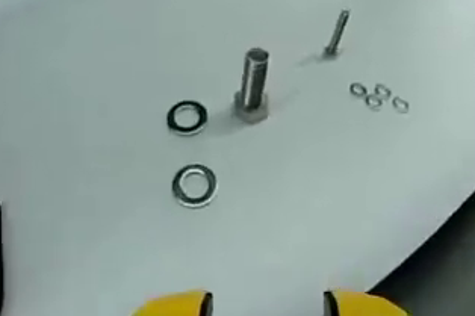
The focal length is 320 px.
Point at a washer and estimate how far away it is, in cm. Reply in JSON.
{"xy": [191, 170], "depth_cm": 24.9}
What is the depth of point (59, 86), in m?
0.27
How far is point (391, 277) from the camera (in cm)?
23.0
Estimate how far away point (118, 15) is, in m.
0.33
